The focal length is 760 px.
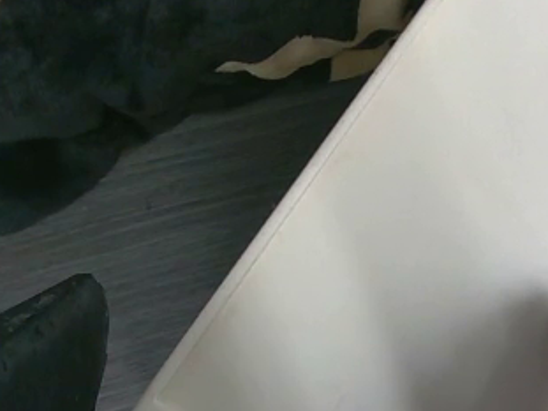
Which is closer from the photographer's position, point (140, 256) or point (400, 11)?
point (400, 11)

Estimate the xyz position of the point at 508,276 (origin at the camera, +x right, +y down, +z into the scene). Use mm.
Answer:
(46, 14, 145)

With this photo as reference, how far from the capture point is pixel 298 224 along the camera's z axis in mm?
142

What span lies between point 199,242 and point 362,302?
0.832 feet

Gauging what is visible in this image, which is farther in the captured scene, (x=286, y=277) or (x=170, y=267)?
(x=170, y=267)

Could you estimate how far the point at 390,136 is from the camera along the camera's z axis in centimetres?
15.0

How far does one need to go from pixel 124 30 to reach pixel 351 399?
0.643 ft

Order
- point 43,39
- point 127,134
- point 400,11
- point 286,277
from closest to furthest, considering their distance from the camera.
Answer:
1. point 286,277
2. point 43,39
3. point 400,11
4. point 127,134

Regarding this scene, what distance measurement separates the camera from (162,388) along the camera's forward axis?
131mm

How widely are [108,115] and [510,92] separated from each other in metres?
0.238

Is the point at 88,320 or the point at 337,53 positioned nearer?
the point at 88,320

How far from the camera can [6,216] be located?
1.205 ft

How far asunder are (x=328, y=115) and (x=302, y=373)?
0.955 feet

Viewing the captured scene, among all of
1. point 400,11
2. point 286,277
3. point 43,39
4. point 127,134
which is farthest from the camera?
point 127,134

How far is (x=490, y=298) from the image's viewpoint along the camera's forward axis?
5.63 inches

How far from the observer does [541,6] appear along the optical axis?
0.163 meters

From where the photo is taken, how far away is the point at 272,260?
139 millimetres

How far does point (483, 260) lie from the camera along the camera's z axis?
0.145m

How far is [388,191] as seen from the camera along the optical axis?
0.146 metres

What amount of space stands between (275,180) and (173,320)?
8.8 centimetres

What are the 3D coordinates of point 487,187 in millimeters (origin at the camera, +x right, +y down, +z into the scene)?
(43, -4, 149)

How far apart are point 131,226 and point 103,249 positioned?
0.69 inches

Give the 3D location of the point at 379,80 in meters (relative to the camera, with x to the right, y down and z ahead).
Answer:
(0.022, -0.025, 0.154)
